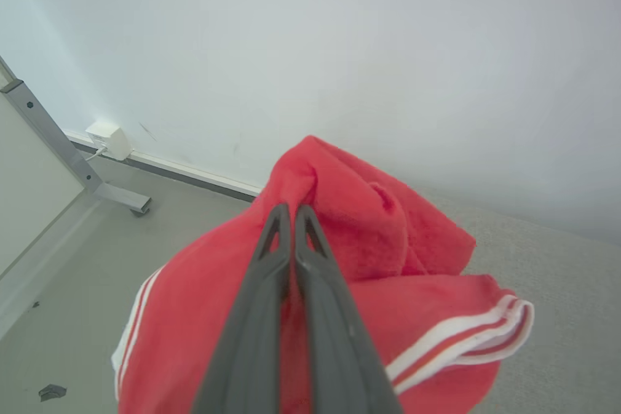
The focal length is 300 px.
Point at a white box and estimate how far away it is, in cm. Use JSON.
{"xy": [108, 140], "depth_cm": 81.3}
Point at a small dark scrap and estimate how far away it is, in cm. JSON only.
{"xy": [51, 392], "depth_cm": 56.4}
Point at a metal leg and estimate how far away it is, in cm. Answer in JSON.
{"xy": [64, 143], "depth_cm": 69.9}
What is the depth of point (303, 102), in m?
0.502
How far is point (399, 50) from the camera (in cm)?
38.3
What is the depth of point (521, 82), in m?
0.346
